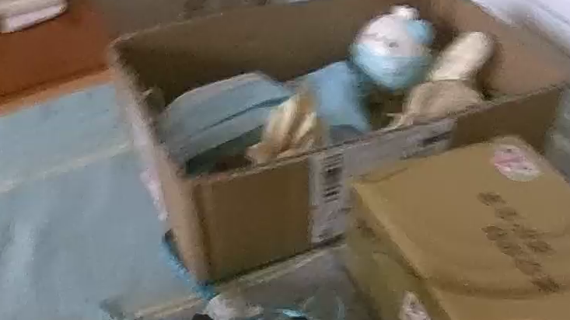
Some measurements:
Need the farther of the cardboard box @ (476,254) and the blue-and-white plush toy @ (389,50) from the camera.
The blue-and-white plush toy.
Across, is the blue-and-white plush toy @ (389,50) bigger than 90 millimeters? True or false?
False.
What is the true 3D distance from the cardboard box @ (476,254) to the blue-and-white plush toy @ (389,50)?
16.9 centimeters.
